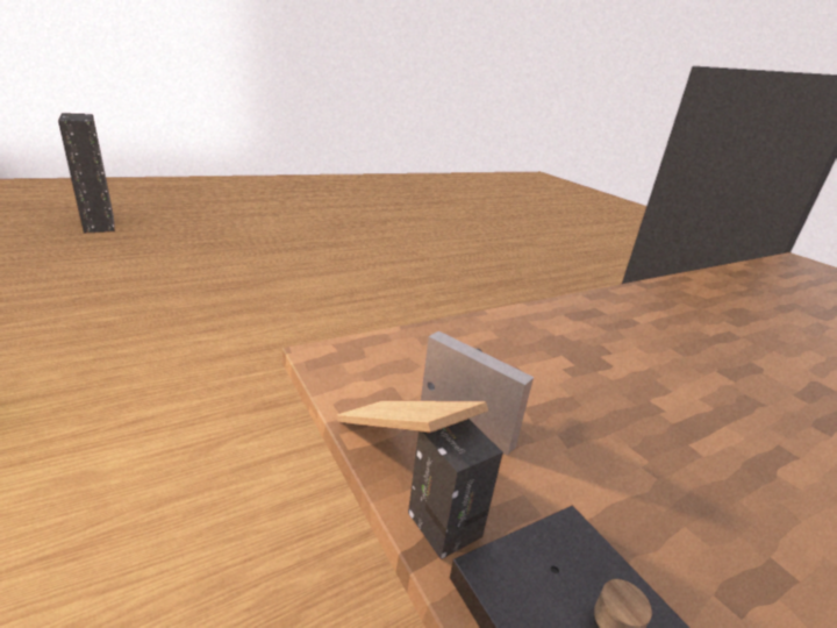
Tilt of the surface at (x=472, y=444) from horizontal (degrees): 0 degrees
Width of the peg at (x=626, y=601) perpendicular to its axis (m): 0.034 m
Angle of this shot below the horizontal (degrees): 27 degrees
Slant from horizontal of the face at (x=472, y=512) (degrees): 90 degrees
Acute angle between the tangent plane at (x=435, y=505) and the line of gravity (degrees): 0 degrees
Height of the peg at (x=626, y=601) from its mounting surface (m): 0.022 m
